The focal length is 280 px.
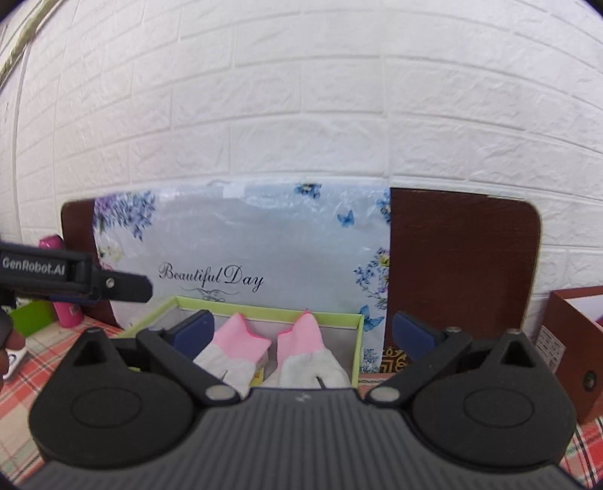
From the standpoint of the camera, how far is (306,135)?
1.069 feet

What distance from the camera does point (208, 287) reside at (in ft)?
1.24

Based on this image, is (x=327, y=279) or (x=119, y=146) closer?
(x=327, y=279)

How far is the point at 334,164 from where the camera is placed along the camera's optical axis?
32.8cm

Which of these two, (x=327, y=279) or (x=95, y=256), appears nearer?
(x=327, y=279)

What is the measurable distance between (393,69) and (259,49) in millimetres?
177

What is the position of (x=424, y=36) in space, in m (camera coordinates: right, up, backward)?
(0.157, 0.265, -0.258)

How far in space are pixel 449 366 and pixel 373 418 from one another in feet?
0.11

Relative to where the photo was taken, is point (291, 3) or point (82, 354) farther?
point (291, 3)

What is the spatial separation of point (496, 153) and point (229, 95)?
14.05 inches

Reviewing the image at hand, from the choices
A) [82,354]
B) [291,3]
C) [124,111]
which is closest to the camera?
[82,354]

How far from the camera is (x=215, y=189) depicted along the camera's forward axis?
34.6 cm

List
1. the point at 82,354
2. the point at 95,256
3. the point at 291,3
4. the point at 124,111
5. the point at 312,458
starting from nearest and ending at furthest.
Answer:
the point at 312,458 → the point at 82,354 → the point at 291,3 → the point at 124,111 → the point at 95,256

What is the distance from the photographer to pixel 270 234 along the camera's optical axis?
1.111 feet

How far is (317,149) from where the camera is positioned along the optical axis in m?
0.33

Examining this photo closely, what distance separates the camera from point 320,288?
1.118ft

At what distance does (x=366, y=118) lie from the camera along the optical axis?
0.31m

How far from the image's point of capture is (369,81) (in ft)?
0.96

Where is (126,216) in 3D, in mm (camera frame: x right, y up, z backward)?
(-280, 44, -383)

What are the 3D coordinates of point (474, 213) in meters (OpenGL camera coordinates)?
(0.202, 0.036, -0.283)

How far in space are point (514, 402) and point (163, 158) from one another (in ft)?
1.48

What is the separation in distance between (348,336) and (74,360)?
12.64 inches

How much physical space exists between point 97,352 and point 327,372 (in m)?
0.25
